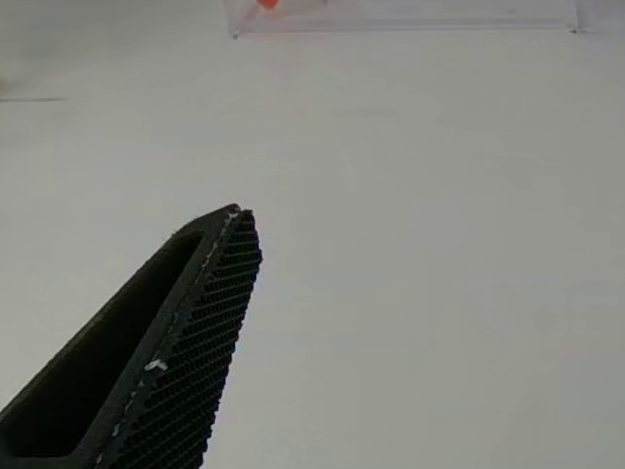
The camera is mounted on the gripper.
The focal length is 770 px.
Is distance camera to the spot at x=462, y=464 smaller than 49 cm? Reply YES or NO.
YES
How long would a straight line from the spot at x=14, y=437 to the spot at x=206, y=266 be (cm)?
3.3
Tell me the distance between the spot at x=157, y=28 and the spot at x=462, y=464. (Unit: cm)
42.0
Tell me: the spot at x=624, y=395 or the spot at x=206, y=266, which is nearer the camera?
spot at x=206, y=266
